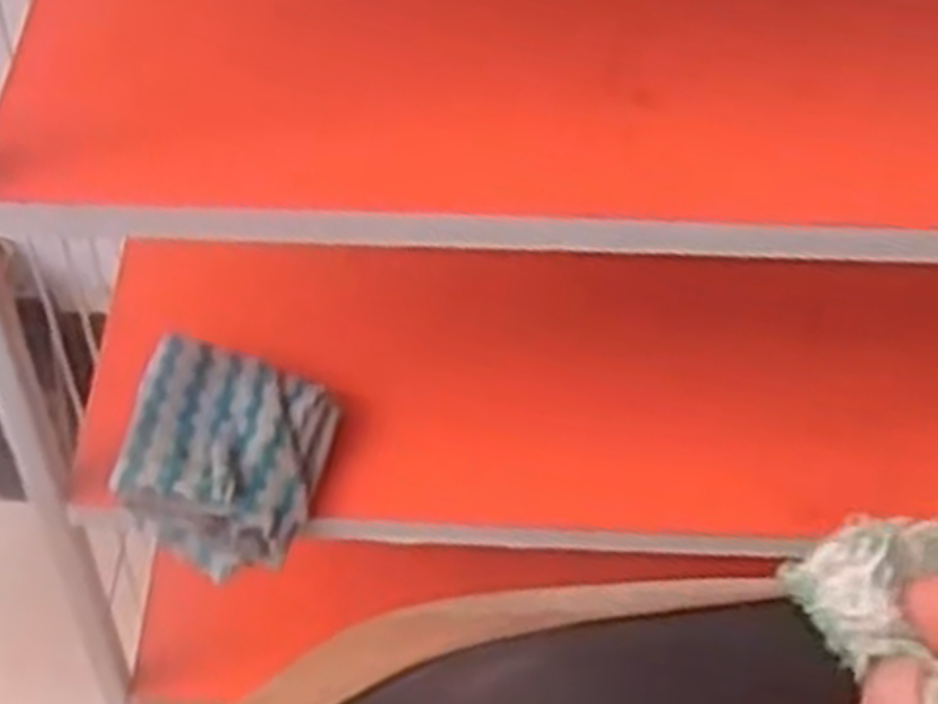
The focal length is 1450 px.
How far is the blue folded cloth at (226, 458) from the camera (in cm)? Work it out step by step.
Opposite edges: (256, 357), (185, 563)
Actual size ≈ 9.9 cm
Size in pixels = √((256 − 185)² + (563 − 357)²) = 218 px
Depth = focal length × actual size ÷ size in pixels = 1450 × 9.9 ÷ 218 = 65.8 cm
